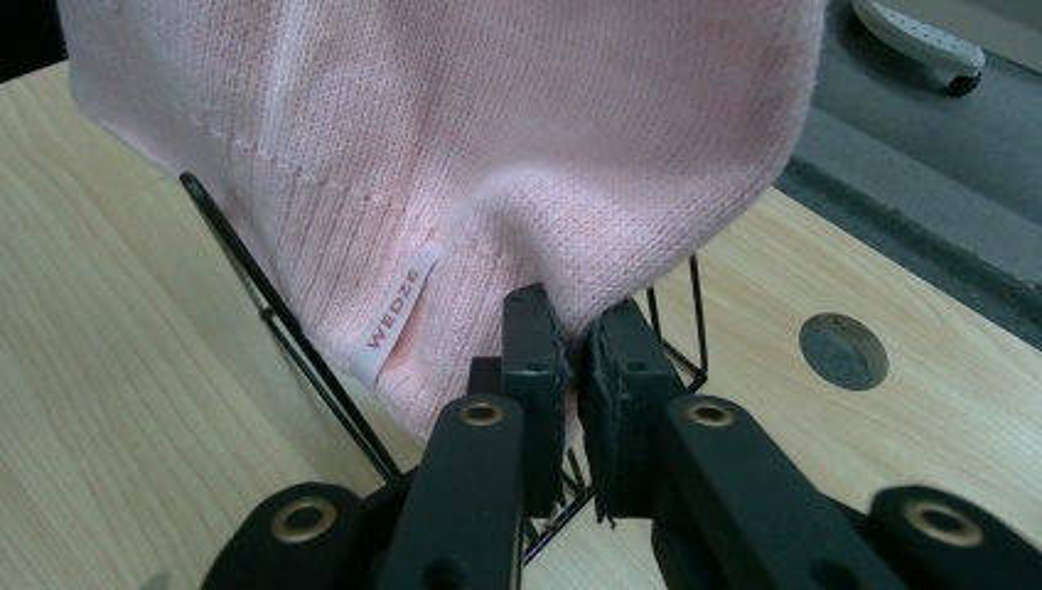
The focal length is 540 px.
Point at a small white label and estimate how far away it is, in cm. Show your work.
Pixel: (369, 352)
Opposite edges: (358, 378), (430, 241)
Size in the image = √((430 − 358)² + (378 − 241)²) = 155 px
Actual size ≈ 4.3 cm
Depth = focal length × actual size / size in the image = 540 × 4.3 / 155 = 15.0 cm
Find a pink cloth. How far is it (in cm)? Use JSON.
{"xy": [544, 133], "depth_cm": 11.4}
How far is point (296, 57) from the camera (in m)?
0.11
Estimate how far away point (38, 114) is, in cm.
37.9
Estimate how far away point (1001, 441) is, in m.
0.28
